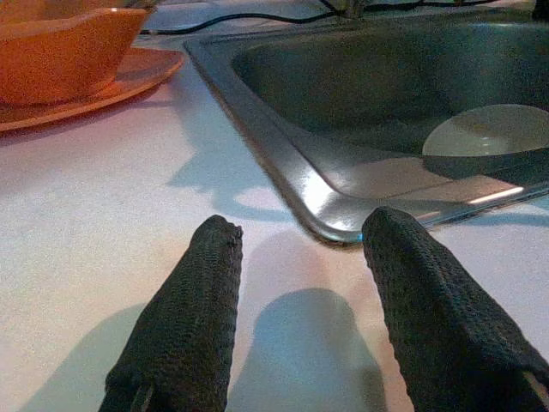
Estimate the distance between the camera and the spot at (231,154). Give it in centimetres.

Around 19.8 cm

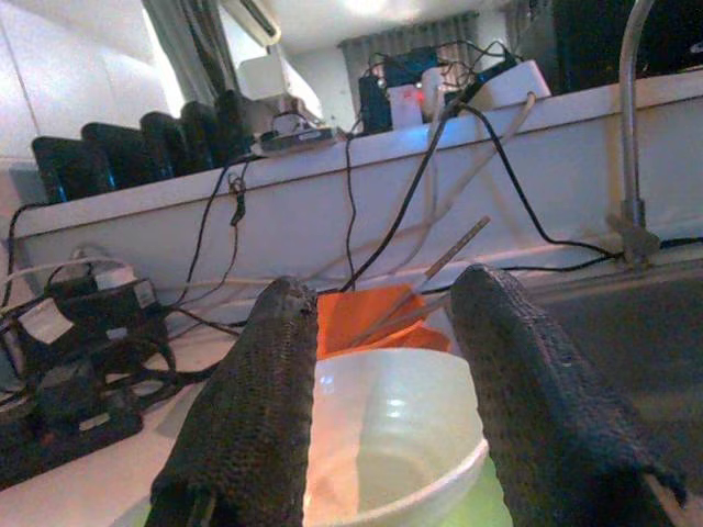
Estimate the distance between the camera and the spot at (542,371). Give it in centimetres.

Around 6.4 cm

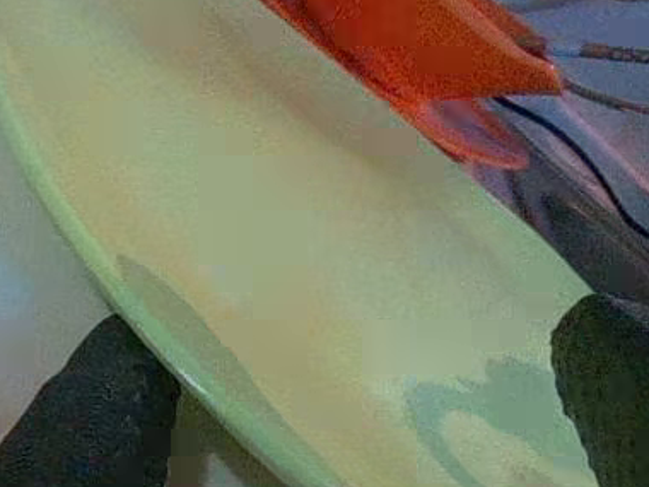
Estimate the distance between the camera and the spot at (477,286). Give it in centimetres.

Around 23.2 cm

